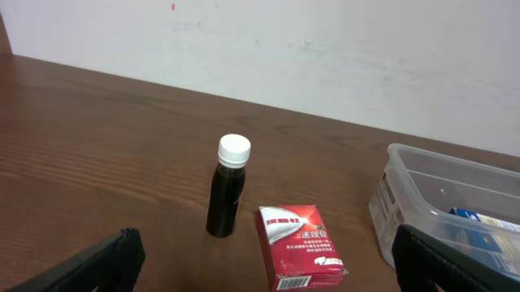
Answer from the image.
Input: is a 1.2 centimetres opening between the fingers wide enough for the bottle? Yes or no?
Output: no
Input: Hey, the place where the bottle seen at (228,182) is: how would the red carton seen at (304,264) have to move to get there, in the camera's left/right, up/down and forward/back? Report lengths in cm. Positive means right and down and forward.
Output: (-7.1, -7.5, +0.6)
